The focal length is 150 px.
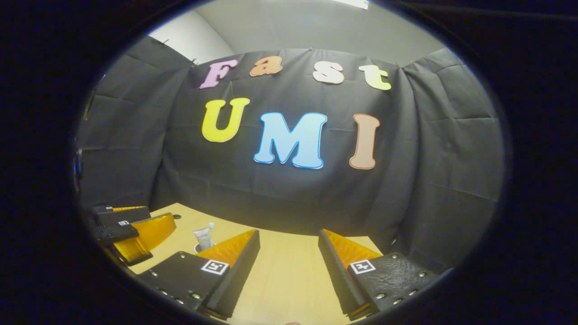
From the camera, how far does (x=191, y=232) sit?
0.48m

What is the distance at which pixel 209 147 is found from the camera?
830mm

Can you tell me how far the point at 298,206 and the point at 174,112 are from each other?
1.30m

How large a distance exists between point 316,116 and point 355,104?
271mm

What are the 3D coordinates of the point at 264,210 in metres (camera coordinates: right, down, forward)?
(-0.144, 0.275, 0.771)

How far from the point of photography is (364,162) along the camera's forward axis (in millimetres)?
696

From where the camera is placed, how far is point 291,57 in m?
0.82

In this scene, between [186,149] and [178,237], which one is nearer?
[178,237]

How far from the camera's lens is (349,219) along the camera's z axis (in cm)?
71.5

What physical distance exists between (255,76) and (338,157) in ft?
2.79

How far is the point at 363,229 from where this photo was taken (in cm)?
70.1

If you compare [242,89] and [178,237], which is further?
[242,89]

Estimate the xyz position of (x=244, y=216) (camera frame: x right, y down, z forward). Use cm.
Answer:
(-26.9, 33.3, 78.6)

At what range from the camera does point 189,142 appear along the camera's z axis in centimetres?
84.9

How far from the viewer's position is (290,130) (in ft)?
2.55

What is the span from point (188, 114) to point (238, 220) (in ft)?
3.17

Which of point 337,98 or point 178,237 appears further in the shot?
point 337,98

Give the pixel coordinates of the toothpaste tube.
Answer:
(202, 237)
